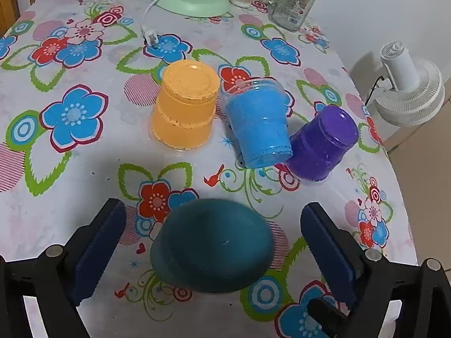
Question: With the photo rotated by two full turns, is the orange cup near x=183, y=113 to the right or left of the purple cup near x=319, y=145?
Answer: left

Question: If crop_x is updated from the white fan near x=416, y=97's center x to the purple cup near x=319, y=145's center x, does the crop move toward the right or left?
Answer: left

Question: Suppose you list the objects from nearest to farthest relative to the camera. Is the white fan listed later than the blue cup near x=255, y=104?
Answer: yes

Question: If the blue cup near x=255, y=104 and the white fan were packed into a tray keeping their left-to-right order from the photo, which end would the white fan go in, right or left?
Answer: right

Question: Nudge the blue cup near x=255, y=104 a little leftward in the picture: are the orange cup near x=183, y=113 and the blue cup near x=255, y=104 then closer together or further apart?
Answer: closer together

